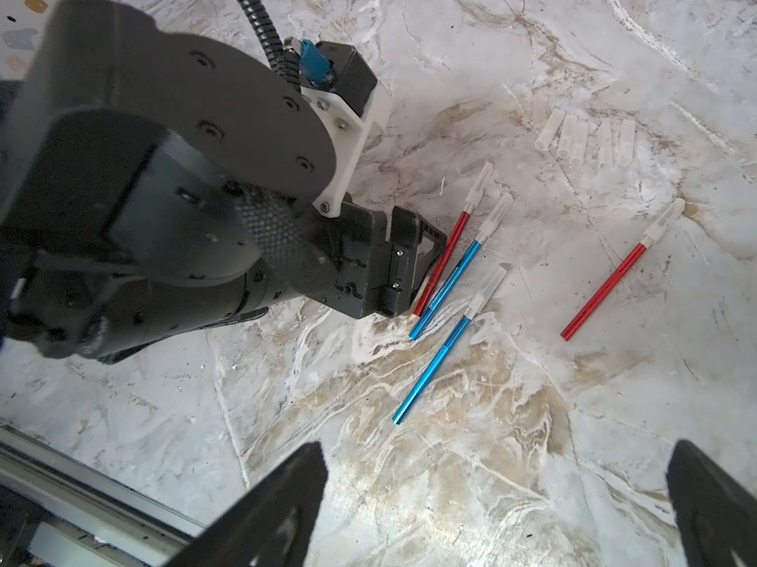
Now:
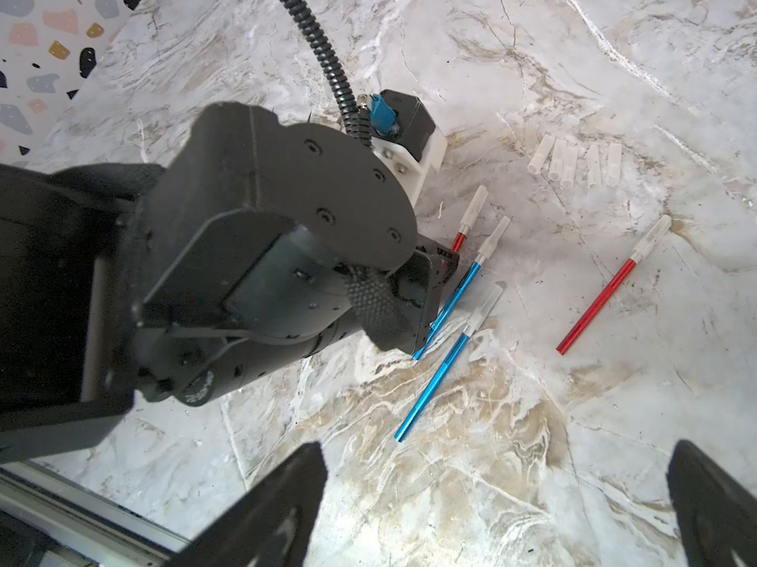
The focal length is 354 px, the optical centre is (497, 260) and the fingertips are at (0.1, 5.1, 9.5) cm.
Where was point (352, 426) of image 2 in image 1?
[349, 407]
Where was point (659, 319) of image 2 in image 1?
[668, 307]
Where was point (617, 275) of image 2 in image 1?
[626, 260]
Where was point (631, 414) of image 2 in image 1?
[635, 403]
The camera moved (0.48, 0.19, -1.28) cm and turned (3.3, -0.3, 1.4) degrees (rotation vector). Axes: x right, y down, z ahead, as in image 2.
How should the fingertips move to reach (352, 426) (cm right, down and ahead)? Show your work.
Same point in image 1: (349, 407)
Lens distortion: small
Without the rotation = (349, 407) rotated by (-3.3, 0.3, -1.4) degrees = (351, 435)
Shift in y = 435 - 426 = 9 px, too small to triangulate
Depth: about 29.7 cm
Right of the camera: about -12.2 cm
Down from the camera: about 13.0 cm
From the fingertips = (right, down, depth) - fingertips = (-12.2, 13.0, 29.7) - (0.1, 5.1, 9.5) = (-12.3, 7.9, 20.2) cm
Between the fingers? no
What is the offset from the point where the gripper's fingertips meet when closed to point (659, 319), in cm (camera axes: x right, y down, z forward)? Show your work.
Same point in image 1: (668, 307)
Lens distortion: small
Without the rotation = (668, 307) rotated by (-3.3, 0.3, -1.4) degrees = (673, 324)
Shift in x = 673 - 659 = 14 px
Pixels from centre = 673 - 497 = 176 px
Depth = (focal length * move right - pixels from centre * move ahead) / shift = (354 * 0.48 - 176 * (-1.28)) / 14 = (169.92 - (-225.28)) / 14 = 395.2 / 14 = 28.2 cm
Right of the camera: about 12.9 cm
Down from the camera: about 4.4 cm
From the fingertips = (right, down, depth) - fingertips = (12.9, 4.4, 28.2) - (0.1, 5.1, 9.5) = (12.8, -0.7, 18.7) cm
Between the fingers? no
